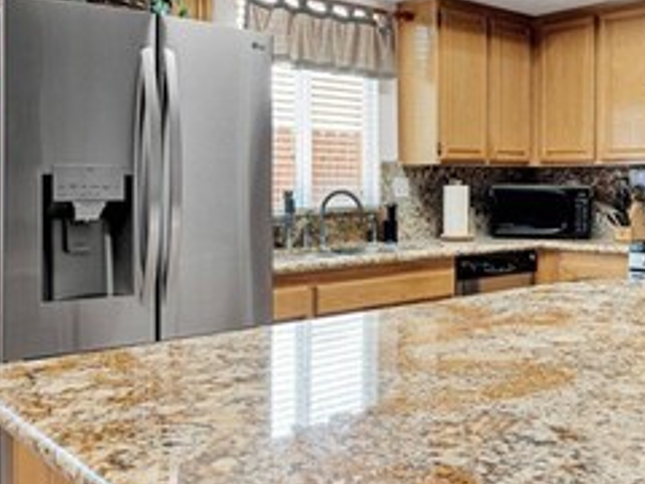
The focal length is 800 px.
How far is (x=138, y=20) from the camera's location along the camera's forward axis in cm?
264

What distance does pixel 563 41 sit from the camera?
4.58m

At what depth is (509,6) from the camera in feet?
14.8

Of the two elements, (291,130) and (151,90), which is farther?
(291,130)

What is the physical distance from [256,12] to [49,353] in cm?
213

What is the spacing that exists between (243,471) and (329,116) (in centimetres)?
369

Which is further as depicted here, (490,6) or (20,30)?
(490,6)

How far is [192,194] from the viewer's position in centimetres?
276

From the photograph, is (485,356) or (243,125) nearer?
(485,356)

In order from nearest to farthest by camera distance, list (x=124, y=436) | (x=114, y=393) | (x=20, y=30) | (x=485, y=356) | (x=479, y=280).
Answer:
(x=124, y=436)
(x=114, y=393)
(x=485, y=356)
(x=20, y=30)
(x=479, y=280)

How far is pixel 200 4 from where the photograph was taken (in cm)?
337

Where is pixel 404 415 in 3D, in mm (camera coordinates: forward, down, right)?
(1018, 219, 109)

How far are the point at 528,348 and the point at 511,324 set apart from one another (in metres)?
0.23

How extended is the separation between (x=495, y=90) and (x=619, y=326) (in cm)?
316

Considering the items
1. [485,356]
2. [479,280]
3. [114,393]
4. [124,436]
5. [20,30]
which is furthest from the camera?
[479,280]

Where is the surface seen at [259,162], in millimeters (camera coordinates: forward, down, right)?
(2922, -290, -214)

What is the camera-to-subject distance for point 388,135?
4540 mm

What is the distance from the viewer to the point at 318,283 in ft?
11.3

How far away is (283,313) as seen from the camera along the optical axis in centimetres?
335

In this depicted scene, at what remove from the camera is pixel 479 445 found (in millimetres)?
893

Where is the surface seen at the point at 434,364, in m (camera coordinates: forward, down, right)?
(1.29, 0.20, 0.19)

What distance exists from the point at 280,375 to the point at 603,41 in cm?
378

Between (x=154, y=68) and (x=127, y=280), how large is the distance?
0.70 metres
